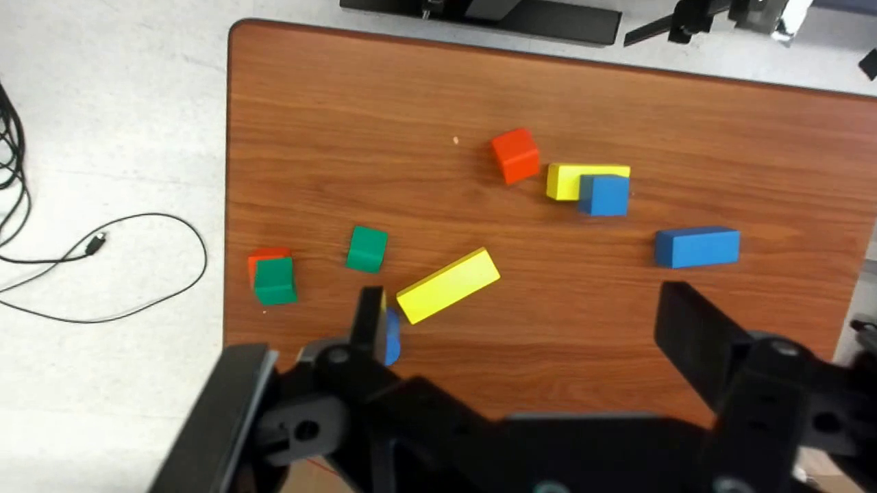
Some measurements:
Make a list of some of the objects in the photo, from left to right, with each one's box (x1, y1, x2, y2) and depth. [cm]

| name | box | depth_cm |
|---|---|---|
| red cube | [247, 247, 292, 287] | 43.0 |
| green cube | [254, 257, 297, 305] | 40.6 |
| green cube | [346, 226, 388, 273] | 43.1 |
| yellow rectangular block | [397, 247, 500, 324] | 44.8 |
| red cube | [491, 128, 539, 184] | 39.3 |
| yellow rectangular block | [546, 164, 630, 201] | 41.5 |
| blue cube | [578, 175, 629, 216] | 38.9 |
| blue rectangular block | [655, 226, 740, 268] | 44.3 |

